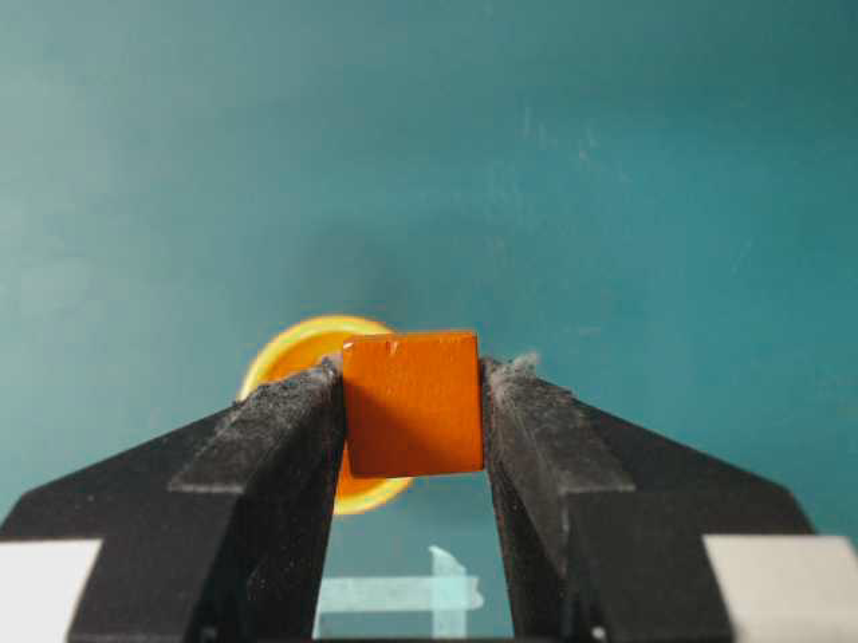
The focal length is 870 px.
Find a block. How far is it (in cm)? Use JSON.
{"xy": [412, 382], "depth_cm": 14.9}
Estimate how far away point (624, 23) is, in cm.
34.5
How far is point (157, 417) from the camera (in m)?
0.33
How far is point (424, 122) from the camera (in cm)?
34.0
